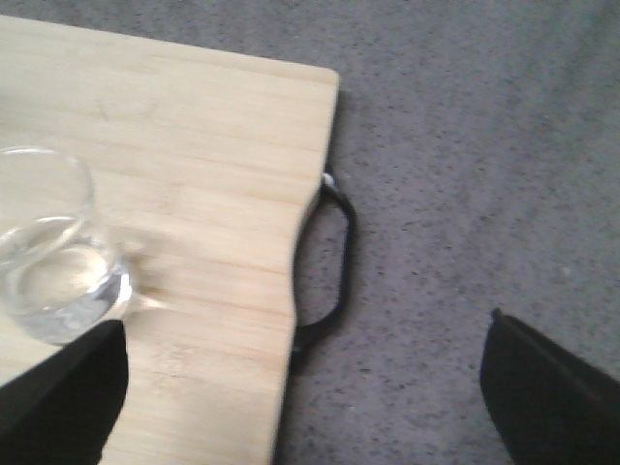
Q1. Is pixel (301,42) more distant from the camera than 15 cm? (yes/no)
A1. yes

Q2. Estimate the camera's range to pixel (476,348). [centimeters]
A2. 21.3 cm

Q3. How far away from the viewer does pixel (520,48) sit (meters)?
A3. 0.375 m

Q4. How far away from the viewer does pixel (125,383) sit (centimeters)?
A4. 10.8 cm

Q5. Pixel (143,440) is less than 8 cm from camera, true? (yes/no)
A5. no

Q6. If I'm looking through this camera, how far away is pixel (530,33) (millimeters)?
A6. 391 mm

